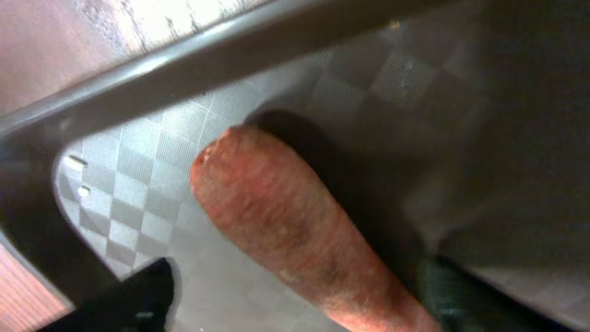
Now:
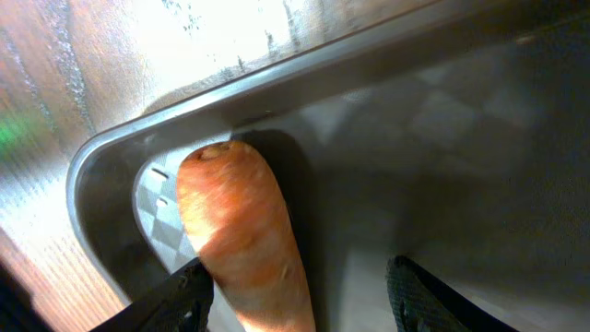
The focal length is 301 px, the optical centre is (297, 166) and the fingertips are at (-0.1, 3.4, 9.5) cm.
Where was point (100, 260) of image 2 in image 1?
[23, 255]
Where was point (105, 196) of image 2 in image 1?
[17, 186]
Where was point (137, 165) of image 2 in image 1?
[53, 152]
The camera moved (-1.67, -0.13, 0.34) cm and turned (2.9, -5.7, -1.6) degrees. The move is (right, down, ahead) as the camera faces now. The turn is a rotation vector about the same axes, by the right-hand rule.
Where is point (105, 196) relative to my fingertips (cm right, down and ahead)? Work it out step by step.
Same point in image 1: (17, 186)
Lens distortion: small
With the camera's turn undone = (17, 186) rotated by (-2.9, 5.7, 1.6) degrees = (67, 192)
Parallax in x = 67 - 105 = -38 px
Pixels from centre = 67 - 297 = -230 px
Depth = (focal length × move right - pixels from centre × move ahead) / parallax = (301 × (-1.67) - (-230) × 0.34) / (-38) = (-502.67 - (-78.2)) / (-38) = -424.47 / (-38) = 11.2 cm
Right of the camera = (x - centre x) × depth / focal length = (105 - 297) × 11.2 / 301 = -7.1 cm
Down from the camera = (y - centre y) × depth / focal length = (196 - 166) × 11.2 / 301 = 1.1 cm
From the fingertips = (right, down, depth) - fingertips = (-7.1, 1.1, 11.2) - (-0.1, 3.4, 9.5) = (-7.0, -2.3, 1.7) cm
If I closed now, would that point be between the fingertips? no
